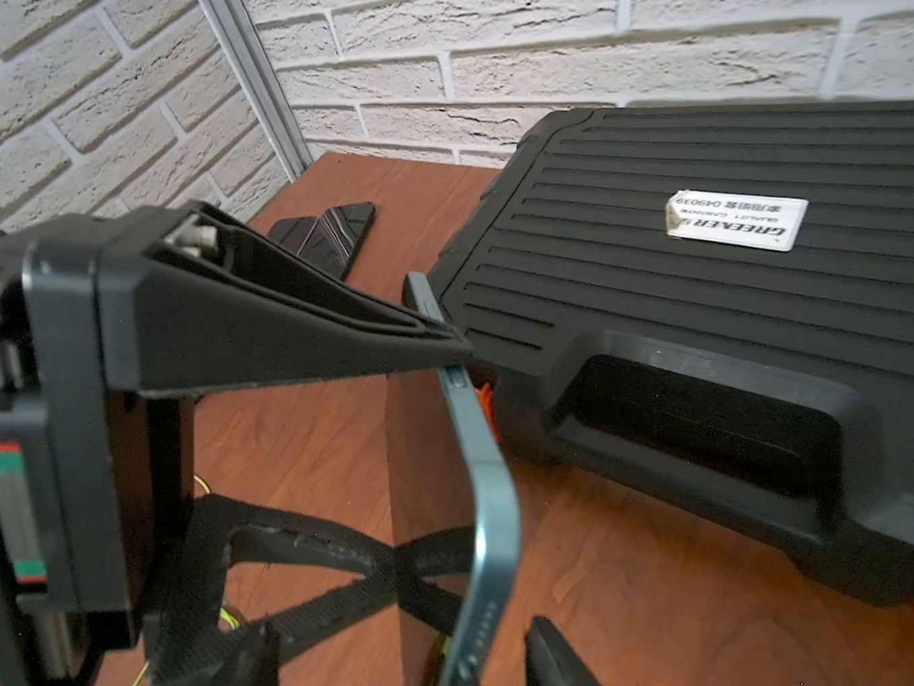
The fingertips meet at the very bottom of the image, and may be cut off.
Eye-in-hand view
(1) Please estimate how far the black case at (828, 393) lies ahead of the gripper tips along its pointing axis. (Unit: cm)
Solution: 10.6
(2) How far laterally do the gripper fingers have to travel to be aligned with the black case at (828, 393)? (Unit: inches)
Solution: 6.8 to the right
